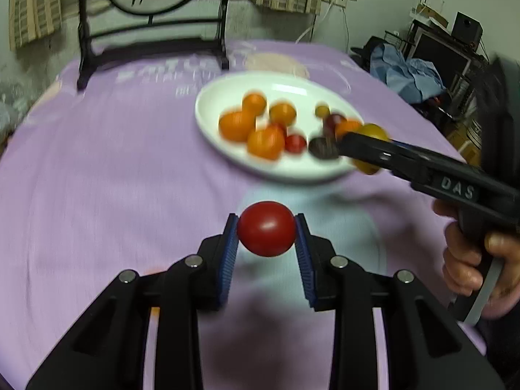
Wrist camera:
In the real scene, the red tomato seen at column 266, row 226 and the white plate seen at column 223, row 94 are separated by 285 mm, point to point.
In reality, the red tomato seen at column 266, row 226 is 29 mm wide.
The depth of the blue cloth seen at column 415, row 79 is 929 mm.
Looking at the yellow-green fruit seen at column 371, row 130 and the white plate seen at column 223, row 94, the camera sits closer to the yellow-green fruit.
